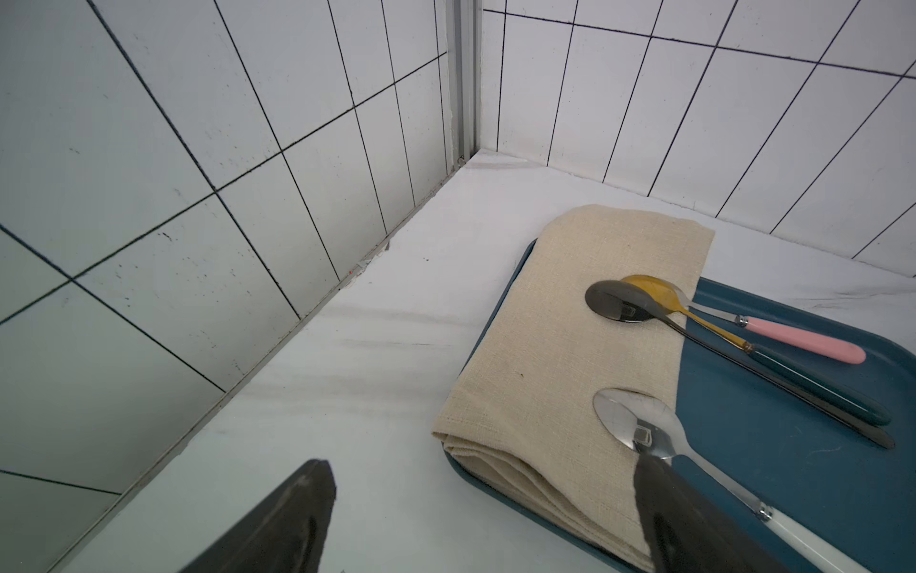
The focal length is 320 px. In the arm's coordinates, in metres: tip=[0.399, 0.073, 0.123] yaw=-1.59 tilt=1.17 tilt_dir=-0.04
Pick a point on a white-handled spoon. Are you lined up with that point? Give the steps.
White-handled spoon: pixel (635, 426)
Spot straight below the gripper: (462, 520)
Offset right in the image ≈ 0.108 m
Offset up in the image ≈ 0.045 m
Image right, in the arm's axes = (cos(yaw), sin(yaw)) = (cos(-1.59), sin(-1.59)) = (-0.019, -1.000)
Image up, in the arm's axes = (-sin(yaw), cos(yaw)) = (1.000, -0.019)
Move = offset right · image right + offset up · image up = 0.108 · (-0.019, -1.000) + 0.045 · (1.000, -0.019) = (0.043, -0.109) m
Goal = tip + move = (0.399, 0.073) + (0.043, -0.109) = (0.442, -0.036) m
Length of the move = √(0.043² + (-0.109)²) = 0.117 m
Lined up (within 0.02 m)? 0.117 ≥ 0.02, so no
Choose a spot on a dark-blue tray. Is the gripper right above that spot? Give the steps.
Dark-blue tray: pixel (768, 421)
Spot straight below the gripper: (462, 520)
Offset right in the image ≈ 0.206 m
Offset up in the image ≈ 0.052 m
Image right, in the arm's axes = (cos(yaw), sin(yaw)) = (cos(-1.59), sin(-1.59)) = (-0.019, -1.000)
Image up, in the arm's axes = (-sin(yaw), cos(yaw)) = (1.000, -0.019)
Move = offset right · image right + offset up · image up = 0.206 · (-0.019, -1.000) + 0.052 · (1.000, -0.019) = (0.048, -0.207) m
Goal = tip + move = (0.399, 0.073) + (0.048, -0.207) = (0.447, -0.134) m
Length of the move = √(0.048² + (-0.207)²) = 0.212 m
Lined up (within 0.02 m)? 0.212 ≥ 0.02, so no
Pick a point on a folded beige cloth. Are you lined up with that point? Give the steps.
Folded beige cloth: pixel (570, 323)
Spot straight below the gripper: (462, 520)
Offset right in the image ≈ 0.083 m
Offset up in the image ≈ 0.119 m
Image right, in the arm's axes = (cos(yaw), sin(yaw)) = (cos(-1.59), sin(-1.59)) = (-0.019, -1.000)
Image up, in the arm's axes = (-sin(yaw), cos(yaw)) = (1.000, -0.019)
Move = offset right · image right + offset up · image up = 0.083 · (-0.019, -1.000) + 0.119 · (1.000, -0.019) = (0.117, -0.085) m
Goal = tip + move = (0.399, 0.073) + (0.117, -0.085) = (0.516, -0.012) m
Length of the move = √(0.117² + (-0.085)²) = 0.145 m
Lined up (within 0.02 m)? 0.145 ≥ 0.02, so no
